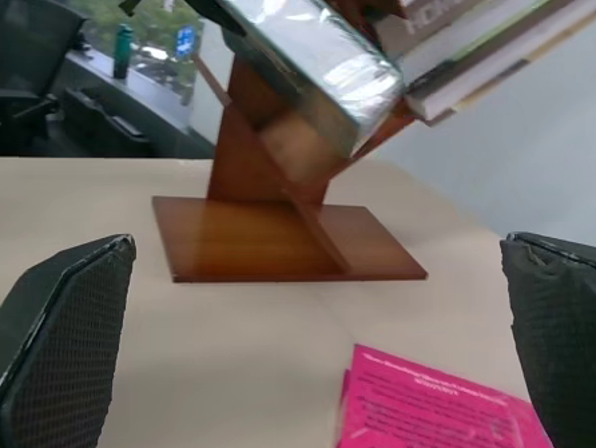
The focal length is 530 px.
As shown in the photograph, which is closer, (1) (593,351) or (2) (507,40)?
(1) (593,351)

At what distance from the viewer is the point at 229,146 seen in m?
0.596

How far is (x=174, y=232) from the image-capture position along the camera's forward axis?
530 mm

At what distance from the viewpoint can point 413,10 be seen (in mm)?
420

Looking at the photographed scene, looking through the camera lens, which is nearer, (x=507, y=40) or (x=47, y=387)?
(x=47, y=387)

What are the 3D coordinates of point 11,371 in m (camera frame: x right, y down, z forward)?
(-0.034, 0.017, 0.061)

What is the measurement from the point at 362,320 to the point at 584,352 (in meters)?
0.411

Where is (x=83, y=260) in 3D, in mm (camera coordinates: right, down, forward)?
(-33, 6, 80)

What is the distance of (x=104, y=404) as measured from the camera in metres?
0.085

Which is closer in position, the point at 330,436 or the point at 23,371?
the point at 23,371

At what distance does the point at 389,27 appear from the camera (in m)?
0.428

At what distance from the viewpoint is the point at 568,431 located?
3.22 inches

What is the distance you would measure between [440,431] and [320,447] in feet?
0.269

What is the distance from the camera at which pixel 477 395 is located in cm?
40.6

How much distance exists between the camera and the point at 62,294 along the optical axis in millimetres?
71

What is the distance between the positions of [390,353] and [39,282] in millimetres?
373

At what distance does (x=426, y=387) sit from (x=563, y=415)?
331mm

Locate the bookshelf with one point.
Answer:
(275, 226)
